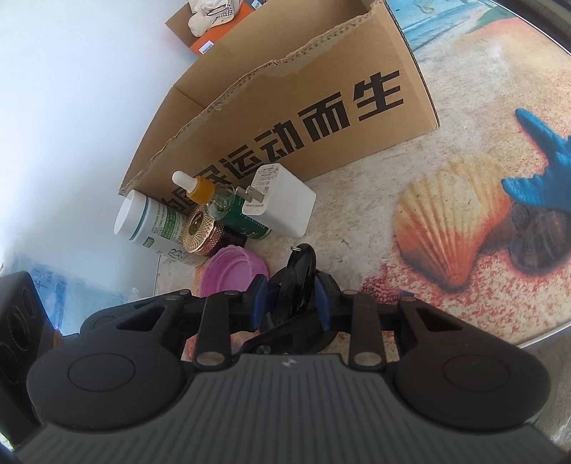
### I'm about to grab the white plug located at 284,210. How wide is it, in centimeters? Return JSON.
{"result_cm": 5.5}

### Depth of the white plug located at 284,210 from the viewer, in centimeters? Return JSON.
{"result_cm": 20.2}

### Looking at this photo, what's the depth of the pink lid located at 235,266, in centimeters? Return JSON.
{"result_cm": 25.0}

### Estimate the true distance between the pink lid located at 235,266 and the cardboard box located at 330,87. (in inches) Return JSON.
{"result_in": 7.1}

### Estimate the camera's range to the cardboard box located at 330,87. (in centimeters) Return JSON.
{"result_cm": 15.0}

